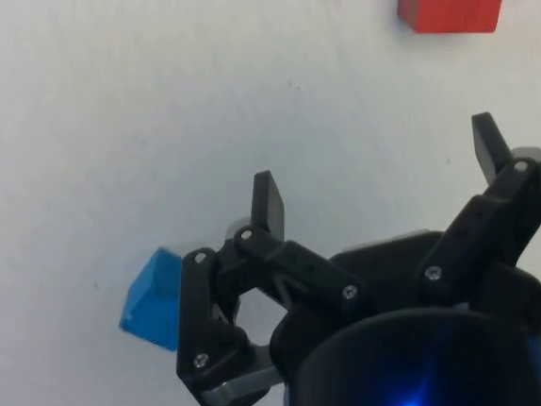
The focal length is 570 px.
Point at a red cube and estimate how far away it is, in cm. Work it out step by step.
Location: (428, 16)
Opposite edges: (400, 16), (498, 16)
Apparent size = 498 − 400 = 98 px
Actual size ≈ 6.1 cm
Depth = focal length × actual size / apparent size = 570 × 6.1 / 98 = 35.5 cm
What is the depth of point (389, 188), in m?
0.45
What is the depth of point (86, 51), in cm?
37.3
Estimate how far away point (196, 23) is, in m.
0.37
